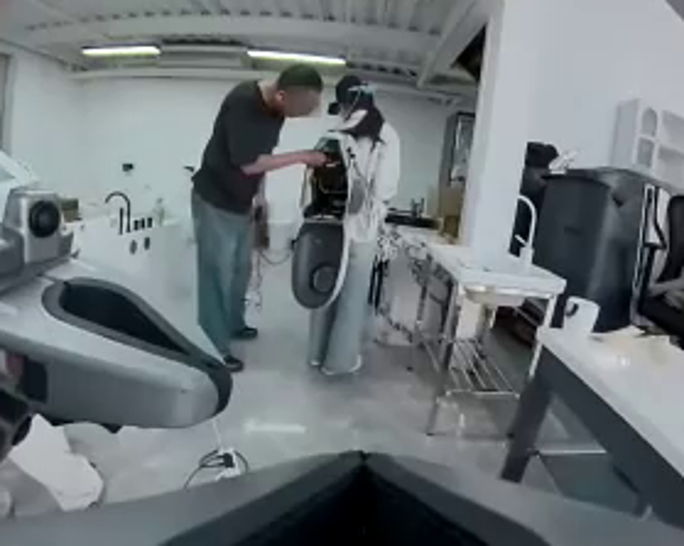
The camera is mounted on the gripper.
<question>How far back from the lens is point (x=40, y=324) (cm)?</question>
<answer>12.7 cm.</answer>
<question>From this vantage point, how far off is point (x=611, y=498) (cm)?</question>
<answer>71.2 cm.</answer>
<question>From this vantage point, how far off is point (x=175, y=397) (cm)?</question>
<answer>13.7 cm.</answer>
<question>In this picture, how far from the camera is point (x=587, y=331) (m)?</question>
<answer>0.776 m.</answer>
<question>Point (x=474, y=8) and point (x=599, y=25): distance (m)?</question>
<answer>1.172 m.</answer>
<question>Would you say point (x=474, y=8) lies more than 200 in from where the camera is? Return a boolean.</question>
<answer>False</answer>
